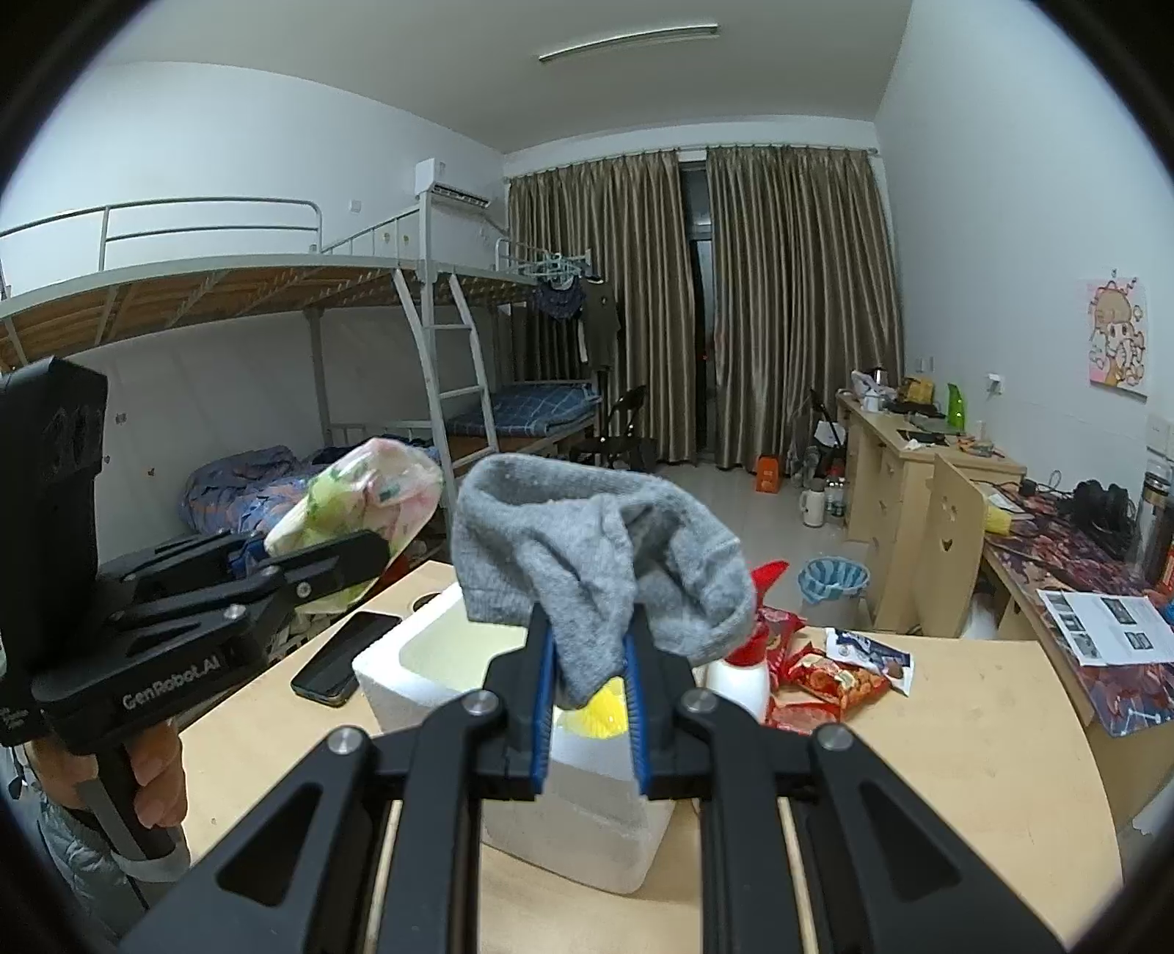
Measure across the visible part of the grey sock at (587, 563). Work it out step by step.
True size ≈ 8.2 cm
Edges: (465, 606), (718, 518)
Apparent size = √((718 − 465)² + (606 − 518)²) = 268 px
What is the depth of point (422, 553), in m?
2.094
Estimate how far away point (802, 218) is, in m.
2.593
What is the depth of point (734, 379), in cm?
326.7
